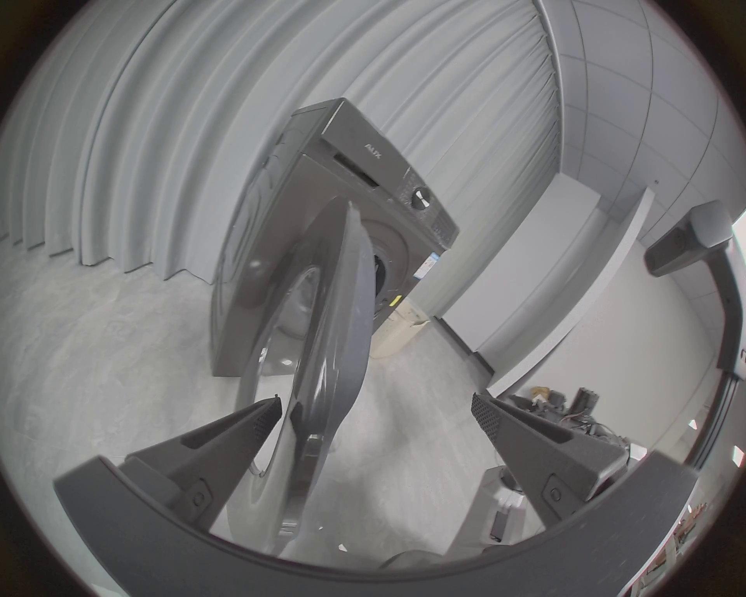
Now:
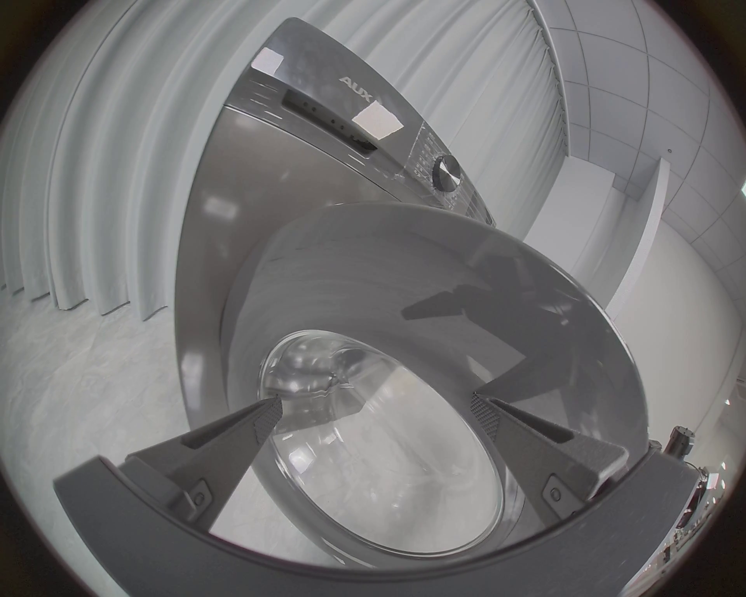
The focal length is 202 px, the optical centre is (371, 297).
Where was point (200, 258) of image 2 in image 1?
[273, 235]
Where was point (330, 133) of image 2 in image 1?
[355, 176]
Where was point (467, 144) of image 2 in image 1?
[457, 156]
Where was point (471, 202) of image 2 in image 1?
[438, 215]
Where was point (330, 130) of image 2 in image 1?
[355, 174]
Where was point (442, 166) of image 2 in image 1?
[418, 193]
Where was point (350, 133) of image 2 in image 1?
[365, 176]
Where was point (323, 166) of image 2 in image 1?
[349, 193]
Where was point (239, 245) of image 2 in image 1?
[297, 230]
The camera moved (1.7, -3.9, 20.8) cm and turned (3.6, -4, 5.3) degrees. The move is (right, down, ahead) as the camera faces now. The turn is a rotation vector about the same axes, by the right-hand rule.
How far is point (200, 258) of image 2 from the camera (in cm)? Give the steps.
Match in image 1: (273, 235)
Lens distortion: too large to triangulate
Estimated depth ~ 18.8 cm
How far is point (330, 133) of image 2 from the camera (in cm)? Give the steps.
Match in image 1: (355, 176)
Lens distortion: too large to triangulate
Estimated depth ~ 18.3 cm
